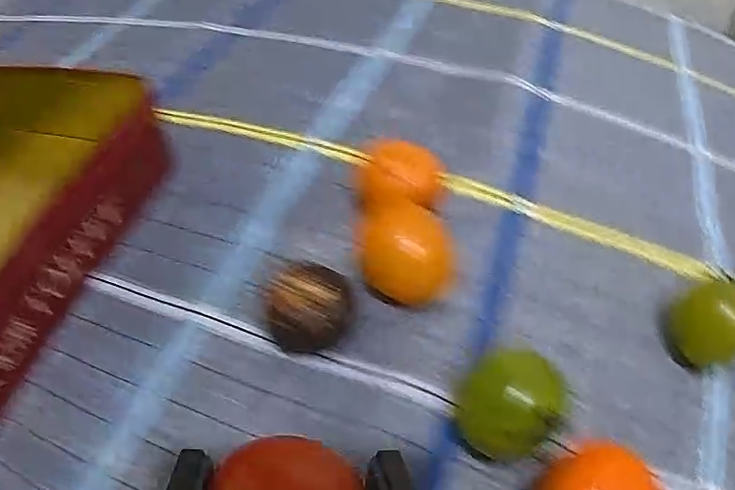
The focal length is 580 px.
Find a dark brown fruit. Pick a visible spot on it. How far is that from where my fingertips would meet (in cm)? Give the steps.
Where the fingertips would meet: at (293, 477), depth: about 12.9 cm
Dark brown fruit: at (310, 304), depth: about 19.8 cm
Forward = object depth - fingertip depth = 19.8 - 12.9 = 6.9 cm
Right of the fingertips: about 0.6 cm
Down from the fingertips: about -4.1 cm
Straight-line distance = sqrt(forward^2 + right^2 + down^2) = sqrt(6.9^2 + 0.6^2 + (-4.1)^2) = 8.0 cm
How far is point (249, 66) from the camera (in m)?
0.332
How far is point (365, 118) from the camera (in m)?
0.290
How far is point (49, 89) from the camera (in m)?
0.271
